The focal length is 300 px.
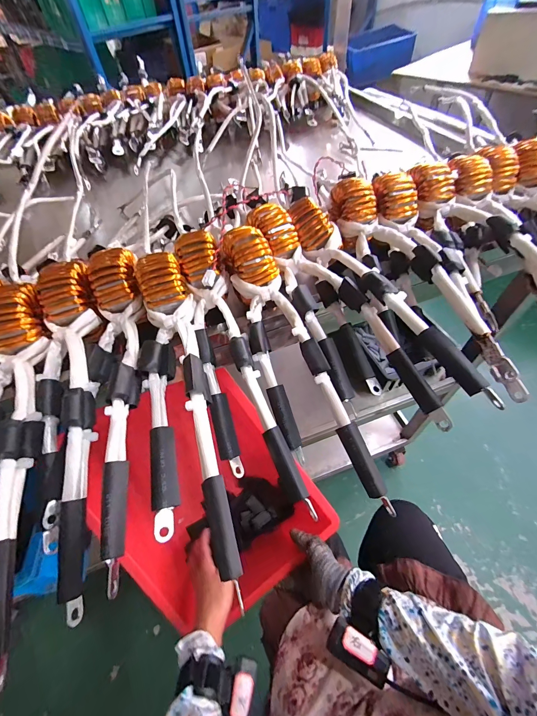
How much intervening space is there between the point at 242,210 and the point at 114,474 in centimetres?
31.3

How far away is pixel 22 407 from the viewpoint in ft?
0.798

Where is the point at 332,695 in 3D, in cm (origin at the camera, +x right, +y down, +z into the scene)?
(7.7, 40.5, 35.6)

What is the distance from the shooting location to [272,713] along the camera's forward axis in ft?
1.284

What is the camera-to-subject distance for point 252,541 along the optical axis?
568 millimetres

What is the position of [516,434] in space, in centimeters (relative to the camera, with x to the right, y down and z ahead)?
(95.7, 29.5, 114.8)

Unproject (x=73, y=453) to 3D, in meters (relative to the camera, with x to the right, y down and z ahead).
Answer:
(-0.144, 0.070, 0.219)

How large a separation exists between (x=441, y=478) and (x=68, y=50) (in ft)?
9.144

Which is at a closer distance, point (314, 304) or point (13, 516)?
point (13, 516)

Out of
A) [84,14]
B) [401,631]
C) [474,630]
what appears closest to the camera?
[474,630]

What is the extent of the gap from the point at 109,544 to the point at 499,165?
22.01 inches

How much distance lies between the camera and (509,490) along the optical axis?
1.011 m

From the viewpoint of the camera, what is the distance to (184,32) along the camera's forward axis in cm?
169.9

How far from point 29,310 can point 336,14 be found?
945 mm

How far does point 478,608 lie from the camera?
16.18 inches

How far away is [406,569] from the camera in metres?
0.487

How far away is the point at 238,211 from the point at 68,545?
35.7 centimetres

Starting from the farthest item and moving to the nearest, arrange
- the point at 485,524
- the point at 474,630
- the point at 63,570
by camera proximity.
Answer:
the point at 485,524
the point at 474,630
the point at 63,570

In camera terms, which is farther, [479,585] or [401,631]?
[479,585]

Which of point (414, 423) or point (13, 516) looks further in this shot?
point (414, 423)

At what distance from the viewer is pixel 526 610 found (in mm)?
824

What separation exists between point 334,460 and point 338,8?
1193mm

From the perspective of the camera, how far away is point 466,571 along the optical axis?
891mm
